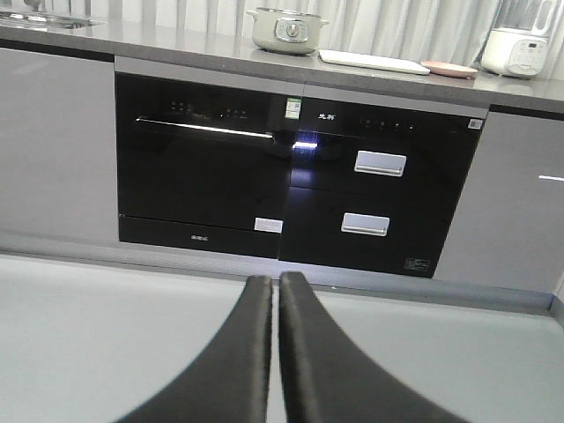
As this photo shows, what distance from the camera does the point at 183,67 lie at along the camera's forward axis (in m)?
1.342

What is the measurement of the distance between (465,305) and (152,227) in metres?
1.229

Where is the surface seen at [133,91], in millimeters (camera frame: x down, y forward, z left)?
(-319, 1371, 431)

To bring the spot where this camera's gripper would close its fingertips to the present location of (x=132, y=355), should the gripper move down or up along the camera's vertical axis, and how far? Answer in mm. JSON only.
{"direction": "down", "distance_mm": 438}

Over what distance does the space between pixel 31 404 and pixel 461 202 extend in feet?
4.630

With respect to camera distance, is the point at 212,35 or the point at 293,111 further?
the point at 212,35

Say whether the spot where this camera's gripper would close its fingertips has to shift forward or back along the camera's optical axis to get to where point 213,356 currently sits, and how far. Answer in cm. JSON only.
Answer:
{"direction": "back", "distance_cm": 4.2}

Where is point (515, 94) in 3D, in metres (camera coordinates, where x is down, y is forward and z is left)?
(-0.303, 1.352, -0.749)

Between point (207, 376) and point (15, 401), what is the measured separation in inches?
50.67

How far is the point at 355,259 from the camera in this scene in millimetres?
1632

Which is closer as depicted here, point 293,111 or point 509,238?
point 293,111

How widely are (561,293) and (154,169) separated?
1.548 meters

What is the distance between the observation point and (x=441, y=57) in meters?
1.938

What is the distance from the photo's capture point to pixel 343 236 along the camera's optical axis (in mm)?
1590

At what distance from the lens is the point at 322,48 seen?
75.69 inches

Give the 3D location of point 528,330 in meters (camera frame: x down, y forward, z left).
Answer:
(0.505, 1.611, -0.941)

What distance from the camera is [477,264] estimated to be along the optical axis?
162.6 cm

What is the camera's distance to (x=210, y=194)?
4.977ft

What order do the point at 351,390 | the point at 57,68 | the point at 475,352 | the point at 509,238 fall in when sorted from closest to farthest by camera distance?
the point at 351,390 → the point at 57,68 → the point at 475,352 → the point at 509,238

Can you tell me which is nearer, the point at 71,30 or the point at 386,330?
the point at 71,30

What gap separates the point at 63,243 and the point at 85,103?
1.801ft

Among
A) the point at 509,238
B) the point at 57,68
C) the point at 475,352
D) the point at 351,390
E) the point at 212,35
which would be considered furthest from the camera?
the point at 212,35

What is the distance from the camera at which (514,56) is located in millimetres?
1706

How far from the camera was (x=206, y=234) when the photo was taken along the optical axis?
158.9 centimetres

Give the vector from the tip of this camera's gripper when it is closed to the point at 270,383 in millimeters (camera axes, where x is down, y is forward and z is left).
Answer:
(507, 1118, 1)

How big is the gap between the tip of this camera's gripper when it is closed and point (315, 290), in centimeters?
160.6
